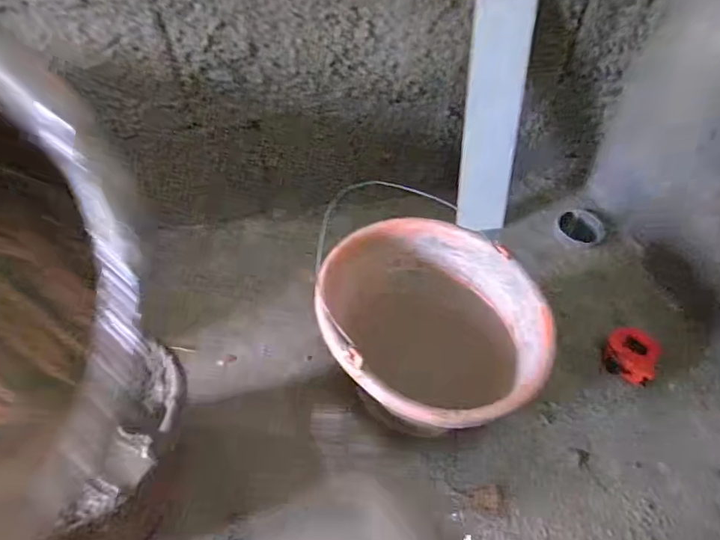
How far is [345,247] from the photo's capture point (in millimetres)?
632

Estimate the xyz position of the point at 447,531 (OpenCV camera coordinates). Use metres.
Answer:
(0.109, 0.327, 0.608)

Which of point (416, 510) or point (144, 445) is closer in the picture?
point (144, 445)

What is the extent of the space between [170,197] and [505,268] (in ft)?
1.74

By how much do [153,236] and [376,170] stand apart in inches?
15.29

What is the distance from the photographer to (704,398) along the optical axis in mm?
678

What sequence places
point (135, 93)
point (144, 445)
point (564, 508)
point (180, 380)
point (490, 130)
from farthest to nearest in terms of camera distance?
point (490, 130)
point (135, 93)
point (564, 508)
point (180, 380)
point (144, 445)

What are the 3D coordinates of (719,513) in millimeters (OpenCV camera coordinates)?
(463, 313, 614)

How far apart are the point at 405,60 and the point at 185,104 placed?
0.33 m

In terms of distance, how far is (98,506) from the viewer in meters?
0.44

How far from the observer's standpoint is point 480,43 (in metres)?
0.72

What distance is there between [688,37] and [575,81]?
6.79 inches

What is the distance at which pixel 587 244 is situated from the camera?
86.4cm

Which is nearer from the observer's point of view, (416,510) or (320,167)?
(416,510)

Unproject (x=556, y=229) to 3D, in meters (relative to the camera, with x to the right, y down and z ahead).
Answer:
(0.365, -0.076, 0.899)

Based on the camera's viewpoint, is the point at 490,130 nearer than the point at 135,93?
No

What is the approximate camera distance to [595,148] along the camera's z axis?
906 millimetres

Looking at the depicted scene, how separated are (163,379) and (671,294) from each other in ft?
2.44

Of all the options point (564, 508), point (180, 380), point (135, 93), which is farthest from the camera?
point (135, 93)

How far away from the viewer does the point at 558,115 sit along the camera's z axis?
890mm

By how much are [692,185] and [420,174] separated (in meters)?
0.43

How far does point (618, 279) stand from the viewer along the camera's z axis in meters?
0.85

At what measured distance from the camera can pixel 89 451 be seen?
43.7cm
